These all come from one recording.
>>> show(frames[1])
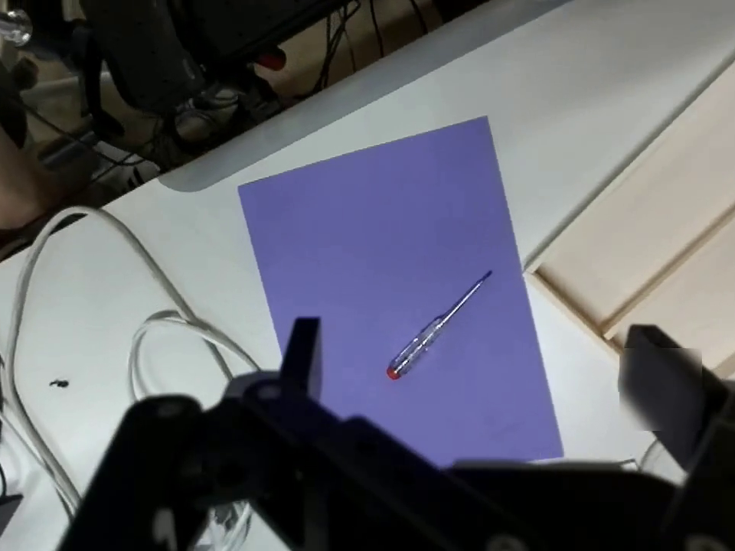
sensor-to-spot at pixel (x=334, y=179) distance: 55 cm
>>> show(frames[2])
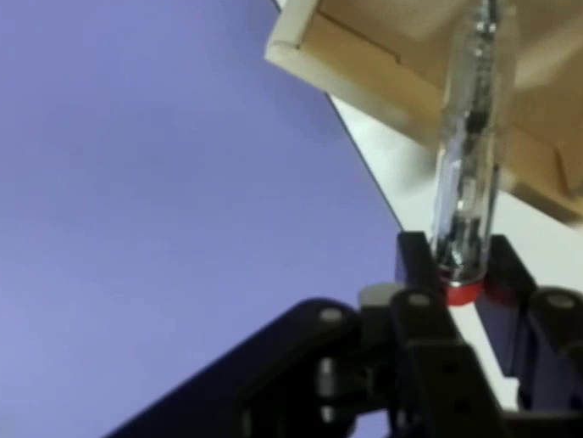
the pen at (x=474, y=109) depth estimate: 14 cm
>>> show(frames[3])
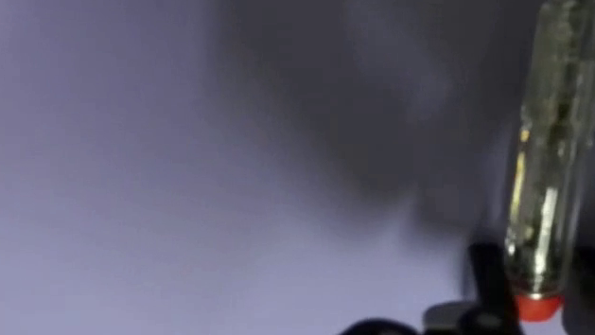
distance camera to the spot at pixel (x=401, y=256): 17 cm
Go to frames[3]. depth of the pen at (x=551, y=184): 14 cm
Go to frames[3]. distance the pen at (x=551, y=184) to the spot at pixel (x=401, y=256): 4 cm
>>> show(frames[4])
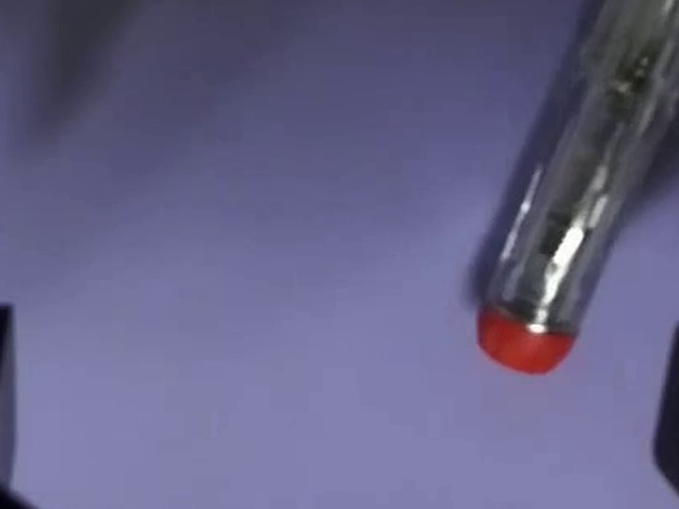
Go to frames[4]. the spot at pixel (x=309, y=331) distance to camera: 22 cm
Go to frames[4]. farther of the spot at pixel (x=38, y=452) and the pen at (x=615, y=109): The spot at pixel (x=38, y=452)
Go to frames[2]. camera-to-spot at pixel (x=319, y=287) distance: 23 cm
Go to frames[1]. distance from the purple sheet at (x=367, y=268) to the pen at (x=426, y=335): 9 cm
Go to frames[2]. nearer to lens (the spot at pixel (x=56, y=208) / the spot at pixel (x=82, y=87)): The spot at pixel (x=82, y=87)
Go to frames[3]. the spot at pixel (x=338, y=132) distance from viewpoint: 16 cm
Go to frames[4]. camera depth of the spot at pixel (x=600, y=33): 19 cm
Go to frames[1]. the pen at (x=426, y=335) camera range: 55 cm
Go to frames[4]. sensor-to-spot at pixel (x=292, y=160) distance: 20 cm
